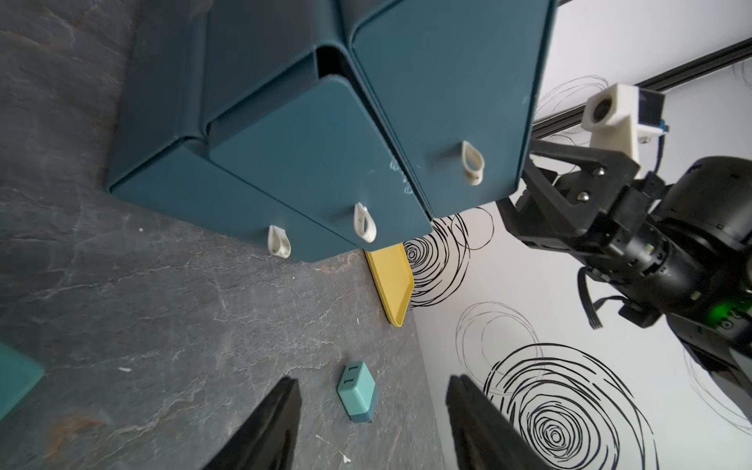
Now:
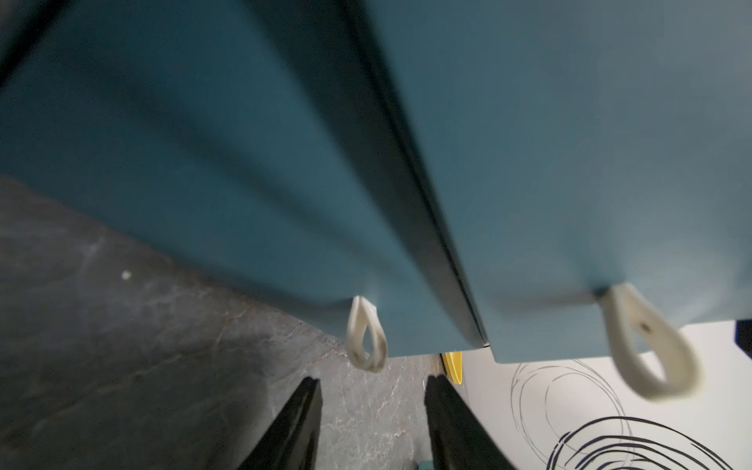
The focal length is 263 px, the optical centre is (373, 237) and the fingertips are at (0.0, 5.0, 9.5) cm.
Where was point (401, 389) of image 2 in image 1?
[331, 317]
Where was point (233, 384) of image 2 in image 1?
[198, 284]
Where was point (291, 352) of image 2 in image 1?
[233, 277]
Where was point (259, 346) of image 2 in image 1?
[212, 270]
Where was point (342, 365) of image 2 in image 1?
[273, 291]
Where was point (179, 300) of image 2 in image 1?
[166, 242]
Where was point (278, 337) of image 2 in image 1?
[224, 267]
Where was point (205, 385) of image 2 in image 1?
[182, 281]
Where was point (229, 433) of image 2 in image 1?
[197, 305]
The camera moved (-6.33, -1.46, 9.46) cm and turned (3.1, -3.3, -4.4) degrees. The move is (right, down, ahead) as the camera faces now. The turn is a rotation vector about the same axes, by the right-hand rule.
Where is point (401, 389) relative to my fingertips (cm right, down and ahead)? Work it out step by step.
Same point in image 1: (331, 317)
Lens distortion: small
Corrected for the turn = (331, 317) rotated by (-3.1, 3.3, 4.4) degrees = (339, 329)
Parallax in x = 339 - 401 = -62 px
Pixels from centre = 339 - 373 = -34 px
Depth = (focal length * move right - pixels from centre * move ahead) / parallax = (263 * (-6.33) - (-34) * 9.46) / (-62) = (-1664.79 - (-321.64)) / (-62) = -1343.15 / (-62) = 21.7 cm
Right of the camera: about 2.3 cm
Down from the camera: about 11.8 cm
From the fingertips = (right, down, depth) - fingertips = (2.3, 11.8, 21.7) - (0.0, 5.0, 9.5) = (2.3, 6.8, 12.2) cm
Would the fingertips close on that exact spot? no
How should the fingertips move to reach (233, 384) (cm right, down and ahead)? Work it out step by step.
Same point in image 1: (198, 284)
Lens distortion: small
Corrected for the turn = (198, 284) rotated by (-3.1, 3.3, 4.4) degrees = (214, 284)
Parallax in y = 284 - 384 = -100 px
Pixels from centre = 284 - 237 = 47 px
Depth = (focal length * move down - pixels from centre * move ahead) / parallax = (263 * (-1.46) - 47 * 9.46) / (-100) = (-383.98 - 444.62) / (-100) = -828.6 / (-100) = 8.3 cm
Right of the camera: about -4.4 cm
Down from the camera: about 4.3 cm
From the fingertips = (right, down, depth) - fingertips = (-4.4, 4.3, 8.3) - (0.0, 5.0, 9.5) = (-4.4, -0.7, -1.2) cm
Would the fingertips close on that exact spot? maybe
